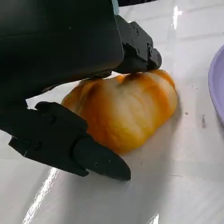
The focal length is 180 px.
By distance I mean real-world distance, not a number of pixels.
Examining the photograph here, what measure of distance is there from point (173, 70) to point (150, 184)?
13.1 cm

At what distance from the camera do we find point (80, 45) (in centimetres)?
7.3

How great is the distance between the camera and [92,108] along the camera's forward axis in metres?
0.131

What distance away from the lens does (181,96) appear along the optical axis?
0.173 metres

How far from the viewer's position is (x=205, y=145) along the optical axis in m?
0.132

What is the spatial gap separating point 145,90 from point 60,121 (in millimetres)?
73

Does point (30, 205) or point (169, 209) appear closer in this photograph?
point (169, 209)

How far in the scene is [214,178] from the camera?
0.115m

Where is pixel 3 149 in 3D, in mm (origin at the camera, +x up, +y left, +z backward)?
(-41, 119, -210)

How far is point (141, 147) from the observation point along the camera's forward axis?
0.150m

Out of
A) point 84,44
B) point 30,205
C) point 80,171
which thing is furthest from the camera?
point 30,205

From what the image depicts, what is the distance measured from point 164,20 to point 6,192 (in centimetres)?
31.5

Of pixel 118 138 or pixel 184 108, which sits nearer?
pixel 118 138

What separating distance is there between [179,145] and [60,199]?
0.102 metres

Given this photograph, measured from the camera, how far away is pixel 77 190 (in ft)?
0.476

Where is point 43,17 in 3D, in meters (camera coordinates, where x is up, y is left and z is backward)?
(0.033, 0.023, -0.064)

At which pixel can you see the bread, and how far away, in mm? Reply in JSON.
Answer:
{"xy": [124, 110], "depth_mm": 130}

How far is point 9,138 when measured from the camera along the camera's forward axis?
0.723 feet
